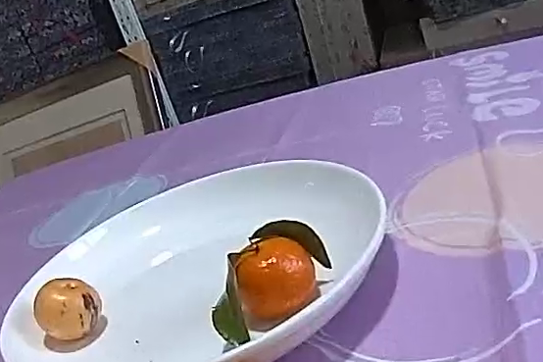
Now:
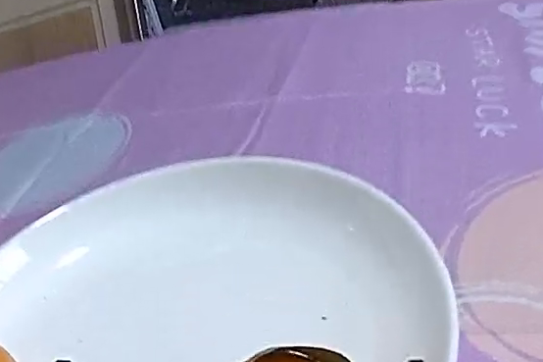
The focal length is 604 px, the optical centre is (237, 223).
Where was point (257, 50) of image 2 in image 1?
[261, 120]
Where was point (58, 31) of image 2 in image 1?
[91, 144]
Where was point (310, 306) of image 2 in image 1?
hidden
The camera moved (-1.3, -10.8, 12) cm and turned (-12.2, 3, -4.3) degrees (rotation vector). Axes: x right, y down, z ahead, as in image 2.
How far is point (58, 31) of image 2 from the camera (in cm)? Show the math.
Same point in image 1: (91, 144)
Lens distortion: too large to triangulate
Estimated depth ≈ 134.8 cm
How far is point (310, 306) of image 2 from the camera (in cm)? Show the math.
Same point in image 1: hidden, so can't triangulate
Estimated depth ≈ 27.7 cm
